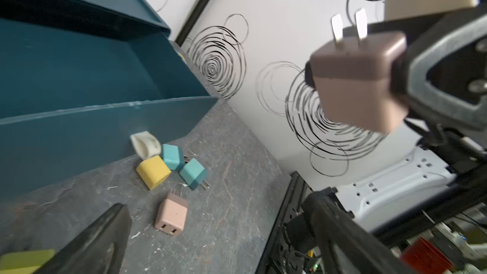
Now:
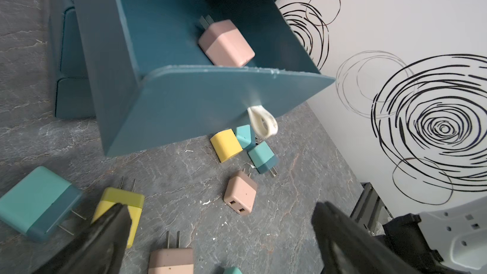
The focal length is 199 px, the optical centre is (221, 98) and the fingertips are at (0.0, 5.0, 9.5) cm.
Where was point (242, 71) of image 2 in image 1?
[90, 110]
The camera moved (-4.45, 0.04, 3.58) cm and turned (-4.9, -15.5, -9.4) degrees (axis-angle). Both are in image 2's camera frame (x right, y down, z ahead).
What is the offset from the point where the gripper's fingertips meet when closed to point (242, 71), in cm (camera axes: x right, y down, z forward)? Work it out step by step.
In image 1: (90, 110)
Lens distortion: small
Corrected for the turn = (90, 110) rotated by (4.9, 15.5, 9.4) degrees = (158, 78)
Disparity in x = 158 − 242 = -84 px
Pixels from centre = 158 − 221 = -63 px
Depth = (focal length × move right − pixels from centre × move ahead) ÷ disparity = (199 × (-4.45) − (-63) × 3.58) ÷ (-84) = (-885.55 − (-225.54)) ÷ (-84) = -660.01 ÷ (-84) = 7.9 cm
Right of the camera = (x − centre x) × depth ÷ focal length = (242 − 221) × 7.9 ÷ 199 = 0.8 cm
Down from the camera = (y − centre y) × depth ÷ focal length = (71 − 98) × 7.9 ÷ 199 = -1.1 cm
From the fingertips = (right, down, depth) − fingertips = (0.8, -1.1, 7.9) − (0.0, 5.0, 9.5) = (0.8, -6.1, -1.6) cm
Between the fingers? no
